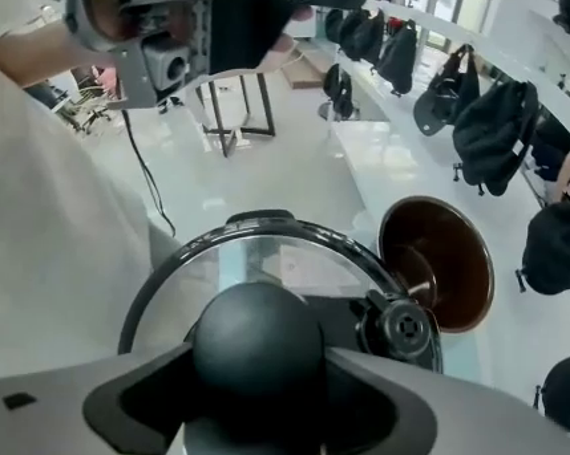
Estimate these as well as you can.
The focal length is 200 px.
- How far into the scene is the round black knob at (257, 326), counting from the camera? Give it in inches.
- 3.5 inches
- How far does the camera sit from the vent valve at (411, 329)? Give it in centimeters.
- 10.7 centimeters
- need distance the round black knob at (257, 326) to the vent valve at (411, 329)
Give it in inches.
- 3.8 inches
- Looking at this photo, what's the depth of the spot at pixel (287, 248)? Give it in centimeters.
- 15.1 centimeters
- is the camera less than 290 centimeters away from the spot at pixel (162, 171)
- Yep
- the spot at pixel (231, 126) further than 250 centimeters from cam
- Nope
